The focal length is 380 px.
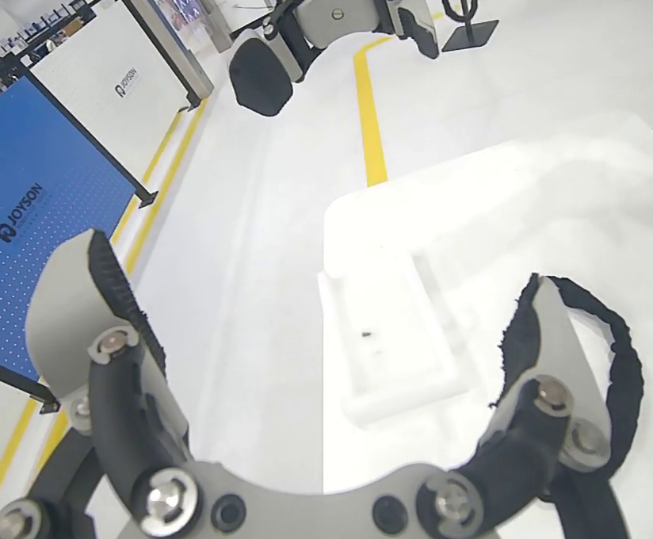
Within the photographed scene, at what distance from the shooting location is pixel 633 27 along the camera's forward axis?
1.738m

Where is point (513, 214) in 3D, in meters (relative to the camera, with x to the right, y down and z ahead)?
(0.308, -0.091, 0.626)

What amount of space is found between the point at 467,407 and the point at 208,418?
116.8 cm

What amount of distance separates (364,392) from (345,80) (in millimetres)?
2598

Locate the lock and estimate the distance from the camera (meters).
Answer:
(621, 362), 0.437 meters

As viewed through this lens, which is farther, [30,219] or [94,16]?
[94,16]

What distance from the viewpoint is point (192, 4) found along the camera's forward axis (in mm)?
4061

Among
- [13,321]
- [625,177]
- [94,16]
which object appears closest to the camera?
[625,177]

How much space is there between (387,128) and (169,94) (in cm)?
236.9

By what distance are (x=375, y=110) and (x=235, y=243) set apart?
114.4 centimetres

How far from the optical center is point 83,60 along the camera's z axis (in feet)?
8.011

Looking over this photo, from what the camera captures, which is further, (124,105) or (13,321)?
(124,105)

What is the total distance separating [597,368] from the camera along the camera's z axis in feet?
1.486

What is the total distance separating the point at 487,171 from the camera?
2.311ft

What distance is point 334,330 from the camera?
0.580 m

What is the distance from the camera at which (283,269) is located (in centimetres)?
172.2

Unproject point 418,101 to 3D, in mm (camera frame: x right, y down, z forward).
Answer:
(518, -937, 2081)

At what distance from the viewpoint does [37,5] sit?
433.0 cm
